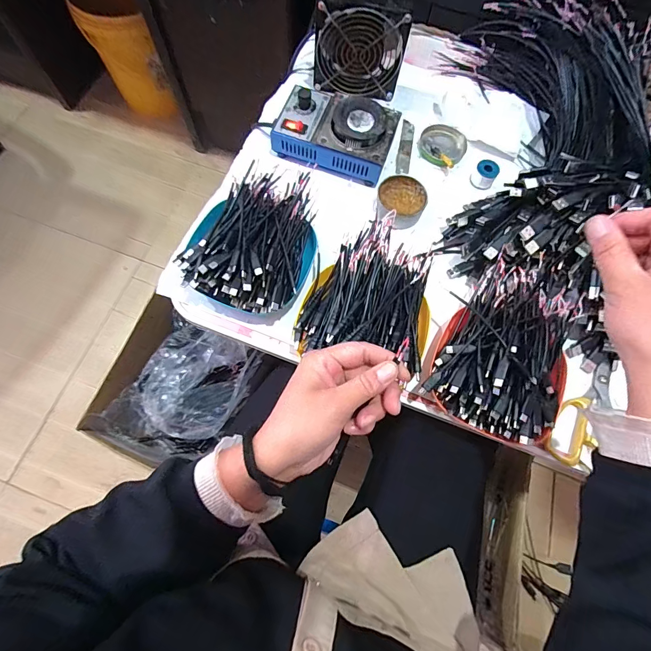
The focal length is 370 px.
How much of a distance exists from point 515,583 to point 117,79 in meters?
1.576

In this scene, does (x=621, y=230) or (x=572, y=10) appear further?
(x=572, y=10)

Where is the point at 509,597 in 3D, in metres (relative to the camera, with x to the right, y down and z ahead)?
(0.248, 0.366, 0.504)

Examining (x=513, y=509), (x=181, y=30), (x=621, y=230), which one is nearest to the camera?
(x=621, y=230)

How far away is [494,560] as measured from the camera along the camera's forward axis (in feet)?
1.835

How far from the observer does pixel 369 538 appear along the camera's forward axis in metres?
0.422

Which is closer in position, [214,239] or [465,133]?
[214,239]

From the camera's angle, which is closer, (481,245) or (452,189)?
(481,245)

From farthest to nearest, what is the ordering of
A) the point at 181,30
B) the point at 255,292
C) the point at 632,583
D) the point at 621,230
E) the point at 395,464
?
the point at 181,30 > the point at 395,464 > the point at 255,292 > the point at 621,230 > the point at 632,583

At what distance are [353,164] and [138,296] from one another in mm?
816

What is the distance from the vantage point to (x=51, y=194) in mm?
1159

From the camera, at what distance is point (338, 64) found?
0.523 metres

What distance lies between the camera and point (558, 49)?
0.493 m

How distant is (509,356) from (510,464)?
0.323m

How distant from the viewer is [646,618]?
226 mm

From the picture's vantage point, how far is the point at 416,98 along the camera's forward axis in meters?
0.568

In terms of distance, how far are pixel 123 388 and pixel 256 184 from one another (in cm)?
52.1

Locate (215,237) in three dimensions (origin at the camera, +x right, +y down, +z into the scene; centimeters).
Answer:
(-11.8, -9.4, 40.1)

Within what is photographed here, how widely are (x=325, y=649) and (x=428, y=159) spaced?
545mm

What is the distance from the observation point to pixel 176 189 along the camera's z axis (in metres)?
1.160

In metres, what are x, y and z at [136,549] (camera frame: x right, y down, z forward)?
(-0.137, 0.162, 0.271)

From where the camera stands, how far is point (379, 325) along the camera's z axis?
384mm

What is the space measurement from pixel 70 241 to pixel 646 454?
1.278 m
